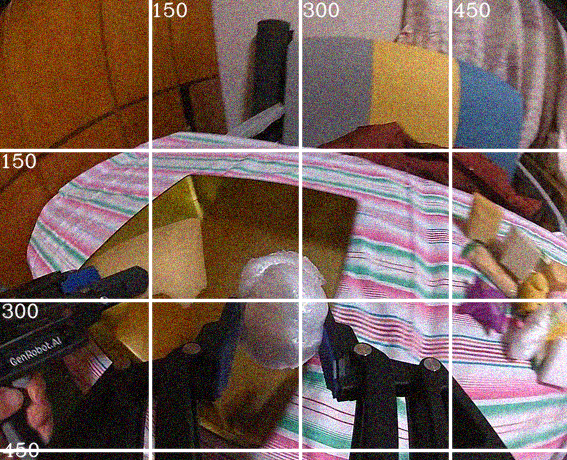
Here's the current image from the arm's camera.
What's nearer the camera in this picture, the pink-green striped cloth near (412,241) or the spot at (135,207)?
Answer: the pink-green striped cloth near (412,241)
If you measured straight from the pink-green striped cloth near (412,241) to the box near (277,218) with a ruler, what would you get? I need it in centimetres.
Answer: approx. 19.1 cm
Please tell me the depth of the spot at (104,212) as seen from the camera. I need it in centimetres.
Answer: approx. 38.8 cm
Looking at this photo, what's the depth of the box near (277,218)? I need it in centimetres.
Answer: approx. 33.3 cm
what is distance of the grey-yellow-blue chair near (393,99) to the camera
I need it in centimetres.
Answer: approx. 77.6 cm
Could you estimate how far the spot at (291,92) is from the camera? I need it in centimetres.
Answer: approx. 92.6 cm
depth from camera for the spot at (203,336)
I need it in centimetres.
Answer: approx. 8.4 cm
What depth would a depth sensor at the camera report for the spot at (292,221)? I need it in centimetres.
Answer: approx. 32.7 cm
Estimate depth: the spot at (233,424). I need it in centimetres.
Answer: approx. 13.8 cm
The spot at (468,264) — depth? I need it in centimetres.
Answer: approx. 25.0 cm
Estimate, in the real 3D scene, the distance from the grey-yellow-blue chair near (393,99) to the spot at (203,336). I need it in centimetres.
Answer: approx. 101.7 cm
